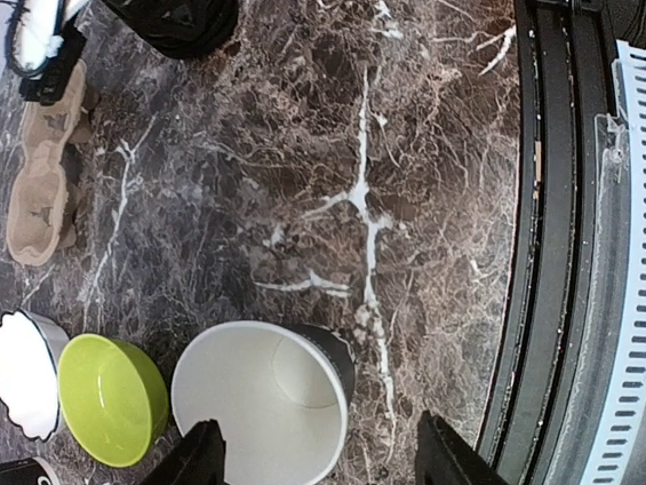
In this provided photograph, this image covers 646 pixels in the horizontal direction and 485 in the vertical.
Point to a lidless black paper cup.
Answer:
(262, 407)

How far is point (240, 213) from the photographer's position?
0.30 m

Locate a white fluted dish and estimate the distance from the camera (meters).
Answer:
(23,373), 0.342 meters

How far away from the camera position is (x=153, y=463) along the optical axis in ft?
0.99

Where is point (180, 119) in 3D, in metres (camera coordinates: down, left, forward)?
(-0.109, 0.127, 0.322)

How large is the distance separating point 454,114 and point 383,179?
0.07m

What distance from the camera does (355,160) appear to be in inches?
10.91

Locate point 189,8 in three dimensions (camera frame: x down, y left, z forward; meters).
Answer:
(-0.157, 0.090, 0.221)

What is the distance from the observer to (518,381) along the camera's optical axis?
0.23 metres

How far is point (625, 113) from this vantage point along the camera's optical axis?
22.2cm

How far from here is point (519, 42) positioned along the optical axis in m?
0.25

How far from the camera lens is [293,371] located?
26.9 cm

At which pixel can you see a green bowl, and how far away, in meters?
[109, 396], 0.302 meters

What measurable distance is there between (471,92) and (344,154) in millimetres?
106

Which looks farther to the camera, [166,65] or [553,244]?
[166,65]

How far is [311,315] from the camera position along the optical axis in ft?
0.90

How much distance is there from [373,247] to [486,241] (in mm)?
78

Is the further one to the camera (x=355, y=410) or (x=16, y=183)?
(x=16, y=183)

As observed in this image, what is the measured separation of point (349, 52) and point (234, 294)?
0.689 ft
